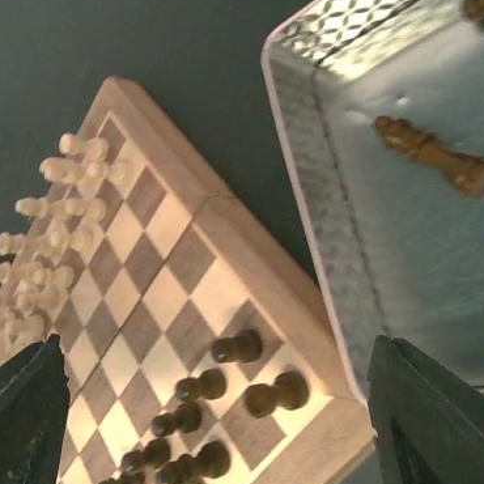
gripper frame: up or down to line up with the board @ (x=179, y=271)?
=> Down.
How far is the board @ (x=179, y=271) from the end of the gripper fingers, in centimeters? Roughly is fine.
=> 20 cm.
